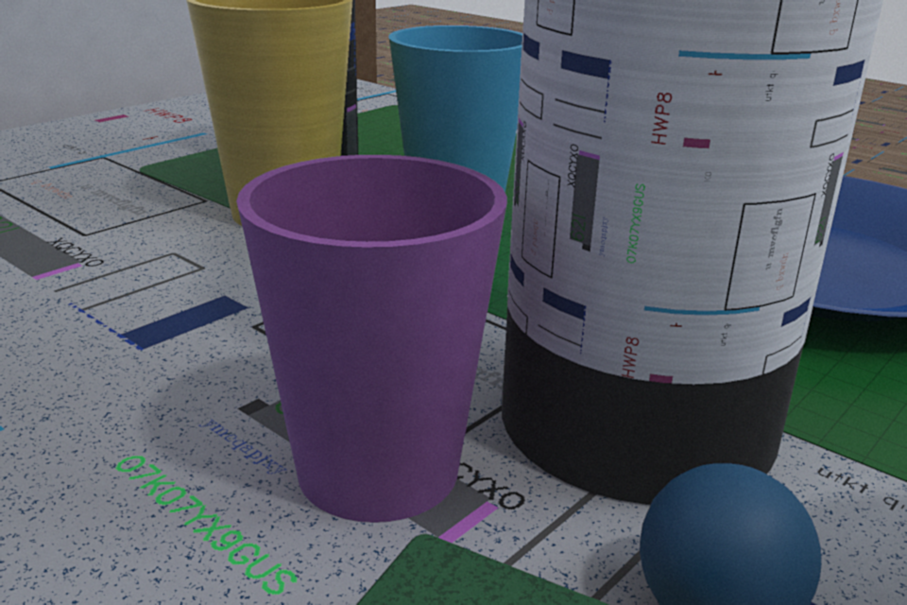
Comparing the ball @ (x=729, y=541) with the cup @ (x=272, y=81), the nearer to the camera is the ball.
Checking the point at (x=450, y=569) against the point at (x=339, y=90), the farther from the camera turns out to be the point at (x=339, y=90).
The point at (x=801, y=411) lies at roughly 292 mm from the camera.
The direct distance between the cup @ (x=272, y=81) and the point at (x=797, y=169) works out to 243 mm.
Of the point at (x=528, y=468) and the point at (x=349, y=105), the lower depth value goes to the point at (x=528, y=468).
